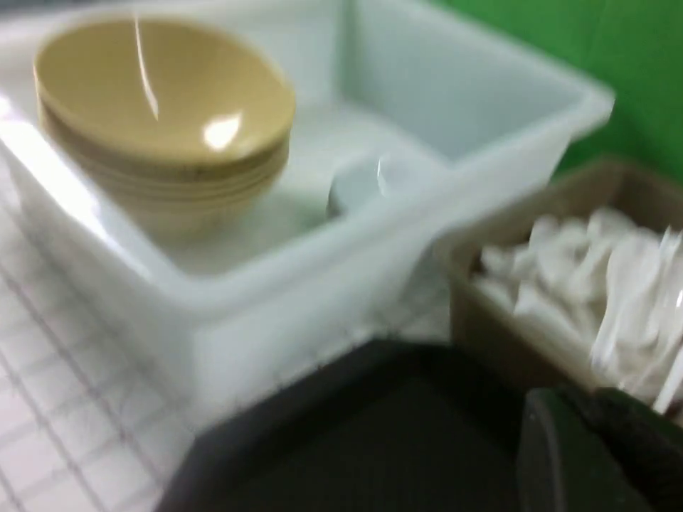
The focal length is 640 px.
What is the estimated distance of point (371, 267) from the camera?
0.523 meters

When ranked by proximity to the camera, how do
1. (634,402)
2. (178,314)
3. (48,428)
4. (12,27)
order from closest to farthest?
(634,402)
(178,314)
(48,428)
(12,27)

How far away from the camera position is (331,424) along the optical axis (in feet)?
1.652

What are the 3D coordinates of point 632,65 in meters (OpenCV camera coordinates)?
(0.297, -0.195, 0.666)

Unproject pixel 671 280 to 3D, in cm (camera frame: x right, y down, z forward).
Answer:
(29.8, 2.2, 58.5)

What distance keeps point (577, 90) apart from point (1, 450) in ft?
2.004

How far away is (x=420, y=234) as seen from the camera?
546 mm

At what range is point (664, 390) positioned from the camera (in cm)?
50.9

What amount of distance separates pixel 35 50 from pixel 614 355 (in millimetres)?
589

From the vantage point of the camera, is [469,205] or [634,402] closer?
[634,402]

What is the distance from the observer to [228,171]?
0.539 meters

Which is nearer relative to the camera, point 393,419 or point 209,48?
point 393,419

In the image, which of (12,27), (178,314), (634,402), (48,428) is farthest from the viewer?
(12,27)

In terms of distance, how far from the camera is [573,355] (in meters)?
0.509

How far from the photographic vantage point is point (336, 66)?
0.904 metres

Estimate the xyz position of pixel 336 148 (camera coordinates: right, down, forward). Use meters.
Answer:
(-0.007, -0.140, 0.843)

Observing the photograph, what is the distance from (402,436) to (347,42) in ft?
1.874

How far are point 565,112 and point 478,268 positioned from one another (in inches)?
7.54

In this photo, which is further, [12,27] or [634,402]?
[12,27]

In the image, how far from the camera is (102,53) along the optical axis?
2.087 ft

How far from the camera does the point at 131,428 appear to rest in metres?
0.492

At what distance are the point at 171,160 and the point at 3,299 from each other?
0.699 feet

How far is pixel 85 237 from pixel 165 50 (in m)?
0.297
